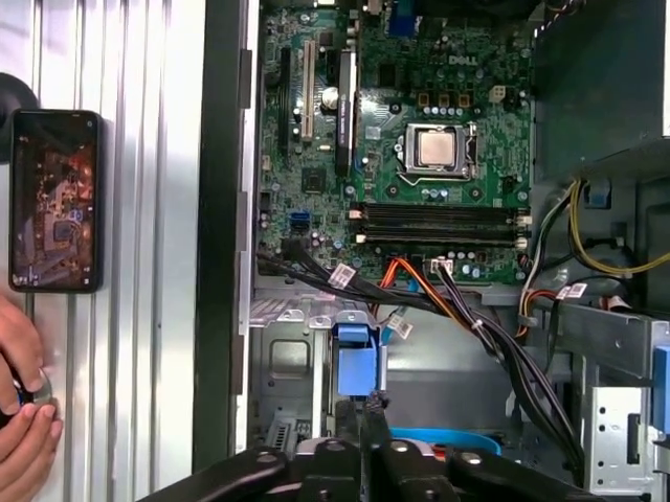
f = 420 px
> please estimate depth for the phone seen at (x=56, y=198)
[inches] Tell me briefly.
In this image, the depth of the phone seen at (x=56, y=198) is roughly 14.6 inches.
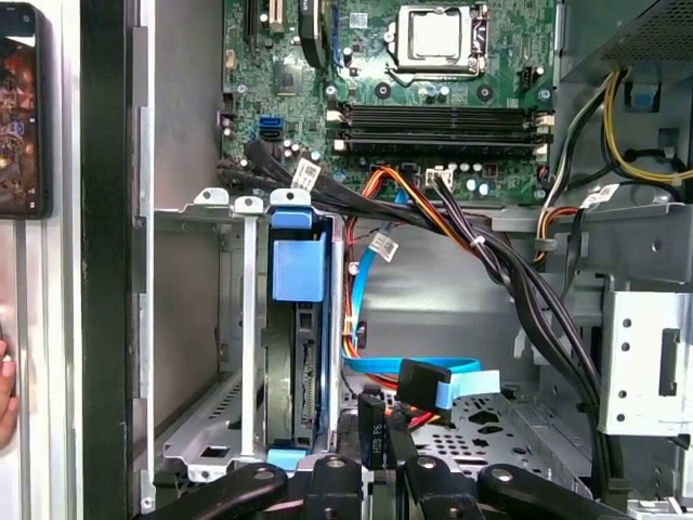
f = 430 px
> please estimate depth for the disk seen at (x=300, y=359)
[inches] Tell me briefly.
In this image, the depth of the disk seen at (x=300, y=359) is roughly 7.5 inches.
